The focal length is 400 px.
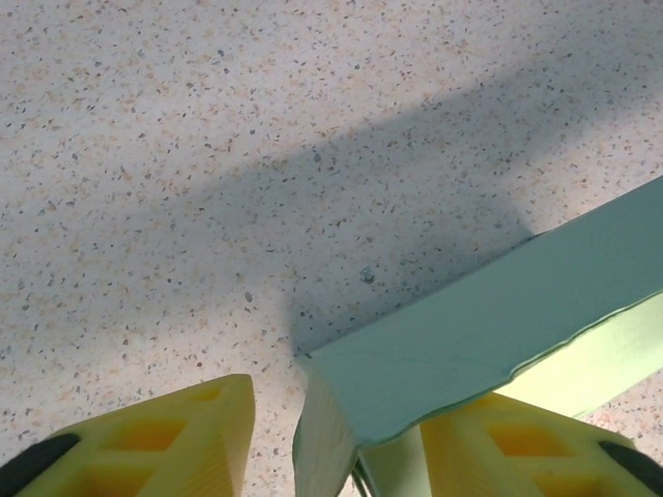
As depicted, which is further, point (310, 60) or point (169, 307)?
point (310, 60)

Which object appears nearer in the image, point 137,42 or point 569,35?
point 137,42

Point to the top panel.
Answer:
(487, 321)

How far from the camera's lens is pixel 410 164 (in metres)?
0.232

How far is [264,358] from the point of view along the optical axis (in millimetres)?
206

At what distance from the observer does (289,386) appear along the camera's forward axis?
0.205m

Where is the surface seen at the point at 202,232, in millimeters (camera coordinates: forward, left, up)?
(214, 68, 8)

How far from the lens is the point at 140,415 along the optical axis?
7.0cm

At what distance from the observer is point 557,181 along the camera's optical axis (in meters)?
0.239

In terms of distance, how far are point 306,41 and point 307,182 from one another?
8.8 cm

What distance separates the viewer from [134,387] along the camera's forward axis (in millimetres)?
198

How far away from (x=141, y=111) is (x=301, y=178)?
0.317 feet

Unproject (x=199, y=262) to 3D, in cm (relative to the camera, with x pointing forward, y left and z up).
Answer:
(21.1, 6.9, -0.8)

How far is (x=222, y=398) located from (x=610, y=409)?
231 millimetres

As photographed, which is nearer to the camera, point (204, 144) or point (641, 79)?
point (204, 144)

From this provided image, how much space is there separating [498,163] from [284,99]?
0.131 m

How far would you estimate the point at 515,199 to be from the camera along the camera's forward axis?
0.234 m

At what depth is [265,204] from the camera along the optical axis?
0.721 ft
